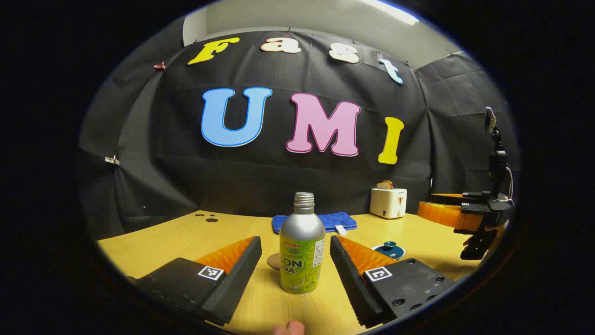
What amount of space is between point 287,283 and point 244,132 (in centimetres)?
60.4

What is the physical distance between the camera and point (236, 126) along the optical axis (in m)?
0.583

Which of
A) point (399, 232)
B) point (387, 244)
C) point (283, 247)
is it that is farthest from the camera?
point (399, 232)

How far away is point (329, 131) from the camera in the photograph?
2.196 ft

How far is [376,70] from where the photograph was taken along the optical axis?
73.6 centimetres

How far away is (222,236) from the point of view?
368 millimetres

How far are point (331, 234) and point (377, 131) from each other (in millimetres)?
666

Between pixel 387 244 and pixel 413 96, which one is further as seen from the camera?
pixel 413 96

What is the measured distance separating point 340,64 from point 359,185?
2.717 ft

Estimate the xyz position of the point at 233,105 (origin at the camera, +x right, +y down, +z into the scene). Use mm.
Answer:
(-306, -334, 573)

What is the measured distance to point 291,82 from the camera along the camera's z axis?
62.3 cm

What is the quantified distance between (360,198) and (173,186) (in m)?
0.969

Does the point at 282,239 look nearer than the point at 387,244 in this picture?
Yes

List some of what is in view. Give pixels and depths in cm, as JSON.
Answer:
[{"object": "wooden table", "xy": [409, 233], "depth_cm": 38.5}]

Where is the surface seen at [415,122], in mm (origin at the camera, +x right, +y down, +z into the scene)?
(867, -416, 832)

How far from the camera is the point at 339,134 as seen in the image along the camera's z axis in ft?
2.259

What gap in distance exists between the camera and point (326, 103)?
666mm

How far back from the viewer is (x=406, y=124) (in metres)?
0.811
